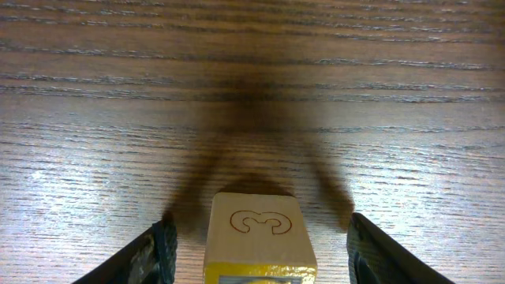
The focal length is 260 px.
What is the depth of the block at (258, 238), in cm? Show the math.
True size ≈ 2.9 cm
Opposite edges: (207, 238), (308, 238)
Size in pixels = 308 - 207 = 101 px
Distance from the camera = focal length * true size / size in pixels = 260 * 2.9 / 101 = 7.5 cm
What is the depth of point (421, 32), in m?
0.07
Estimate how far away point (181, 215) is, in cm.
9.5
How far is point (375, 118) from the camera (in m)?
0.08
